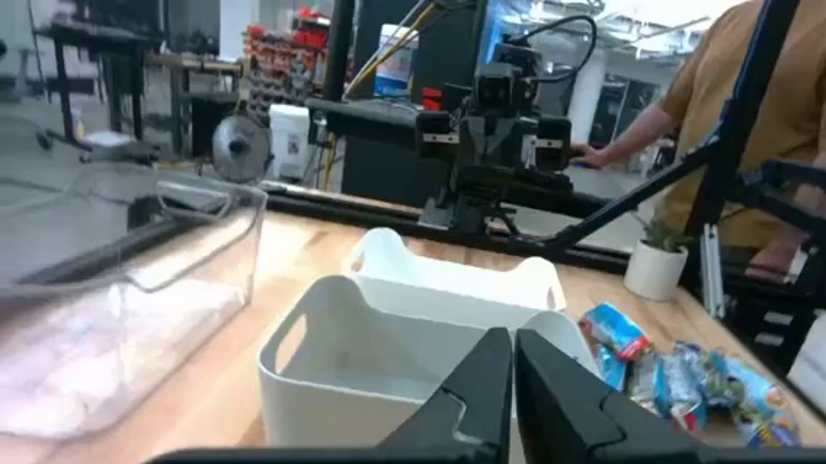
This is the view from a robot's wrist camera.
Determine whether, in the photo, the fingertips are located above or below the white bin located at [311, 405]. In the photo, the fingertips are above the white bin located at [311, 405].
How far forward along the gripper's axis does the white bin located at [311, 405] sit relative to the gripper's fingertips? About 101 millimetres, forward only.
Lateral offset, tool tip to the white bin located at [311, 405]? Close to 90 millimetres to the left.
